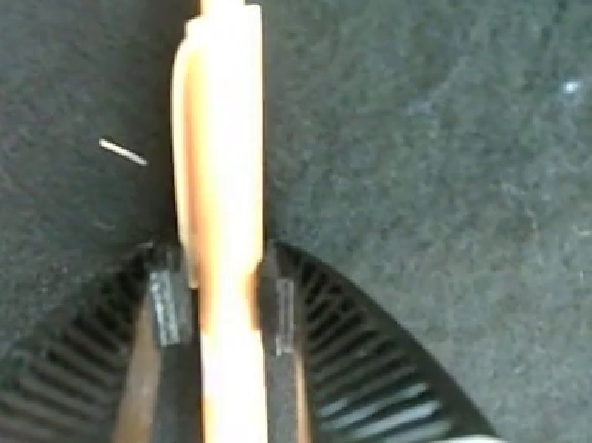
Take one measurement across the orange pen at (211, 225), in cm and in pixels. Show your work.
True size ≈ 1.4 cm
Endpoints: (178, 226), (262, 225)
Apparent size = √((262 - 178)² + (226 - 225)²) = 84 px
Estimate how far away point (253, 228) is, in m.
0.11
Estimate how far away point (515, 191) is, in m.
0.12
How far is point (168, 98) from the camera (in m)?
0.11
